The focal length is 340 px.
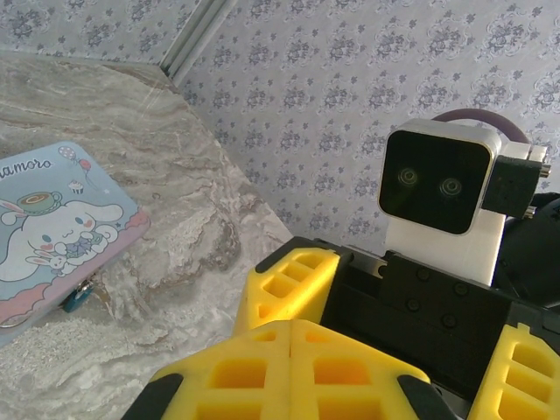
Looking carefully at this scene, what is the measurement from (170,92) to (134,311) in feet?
1.533

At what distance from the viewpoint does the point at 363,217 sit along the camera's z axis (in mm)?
668

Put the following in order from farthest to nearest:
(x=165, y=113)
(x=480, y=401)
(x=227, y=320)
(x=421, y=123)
(x=165, y=113), (x=227, y=320), (x=421, y=123), (x=480, y=401)

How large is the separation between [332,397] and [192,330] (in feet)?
1.356

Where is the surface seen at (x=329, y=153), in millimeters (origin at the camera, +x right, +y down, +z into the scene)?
(99, -110, 666)

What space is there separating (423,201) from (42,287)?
28.9 centimetres

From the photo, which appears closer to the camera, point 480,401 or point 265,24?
point 480,401

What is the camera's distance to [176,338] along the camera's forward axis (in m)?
0.413

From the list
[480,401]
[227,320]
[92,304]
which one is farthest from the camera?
[227,320]

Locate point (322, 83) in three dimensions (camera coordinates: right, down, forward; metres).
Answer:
(0.083, -0.236, 0.638)

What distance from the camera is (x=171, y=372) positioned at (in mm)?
64

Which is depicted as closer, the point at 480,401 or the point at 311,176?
the point at 480,401

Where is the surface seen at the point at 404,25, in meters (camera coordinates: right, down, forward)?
(0.207, -0.302, 0.557)

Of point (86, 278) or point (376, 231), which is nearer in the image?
point (86, 278)

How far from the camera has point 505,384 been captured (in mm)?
80

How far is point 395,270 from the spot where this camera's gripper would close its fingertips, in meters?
0.062

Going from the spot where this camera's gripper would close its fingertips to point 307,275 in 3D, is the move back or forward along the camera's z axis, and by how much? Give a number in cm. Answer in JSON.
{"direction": "forward", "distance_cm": 4.2}

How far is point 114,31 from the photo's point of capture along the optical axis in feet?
1.937

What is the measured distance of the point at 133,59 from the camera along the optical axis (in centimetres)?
68.2

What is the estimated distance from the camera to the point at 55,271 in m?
0.285

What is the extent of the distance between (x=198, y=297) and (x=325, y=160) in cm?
36.0

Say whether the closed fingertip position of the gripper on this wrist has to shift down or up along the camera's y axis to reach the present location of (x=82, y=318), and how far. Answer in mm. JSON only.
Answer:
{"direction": "down", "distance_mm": 77}

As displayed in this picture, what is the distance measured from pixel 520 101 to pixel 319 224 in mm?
394

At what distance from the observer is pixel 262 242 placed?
633 millimetres

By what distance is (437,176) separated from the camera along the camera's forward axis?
0.128 meters

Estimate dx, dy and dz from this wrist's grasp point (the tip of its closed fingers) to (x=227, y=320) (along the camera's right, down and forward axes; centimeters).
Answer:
(-7.2, 12.0, 38.7)

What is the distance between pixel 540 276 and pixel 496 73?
47.3 centimetres
